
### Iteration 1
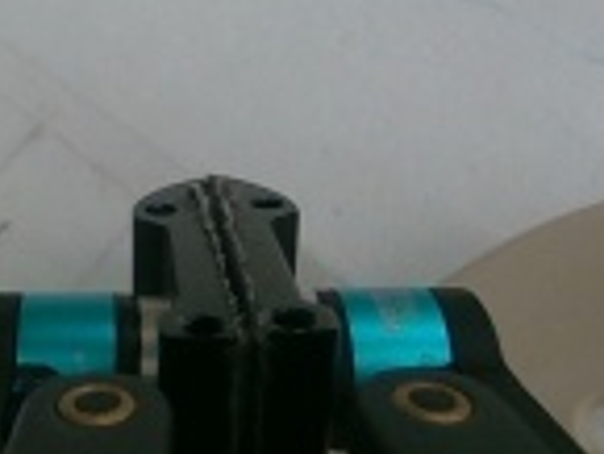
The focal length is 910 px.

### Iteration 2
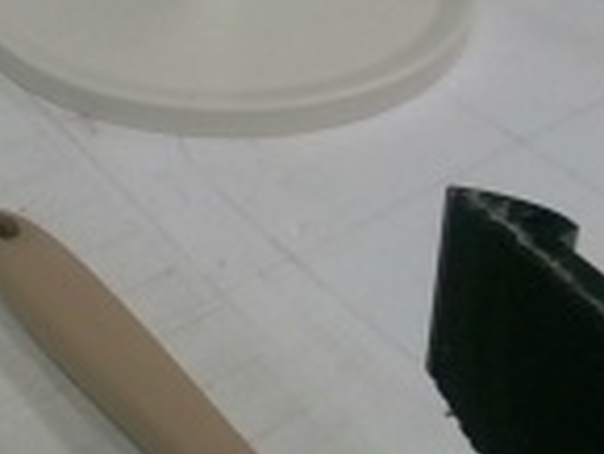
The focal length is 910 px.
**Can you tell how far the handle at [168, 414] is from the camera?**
That's 20.9cm.

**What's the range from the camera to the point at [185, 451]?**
It's 20.5cm away.

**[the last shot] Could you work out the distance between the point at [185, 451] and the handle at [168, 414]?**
It's about 1.0cm.

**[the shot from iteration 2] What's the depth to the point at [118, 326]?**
Depth: 22.4cm.

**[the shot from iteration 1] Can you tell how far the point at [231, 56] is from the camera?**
13.3cm.

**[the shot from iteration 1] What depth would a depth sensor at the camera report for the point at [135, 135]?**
It's about 12.5cm away.

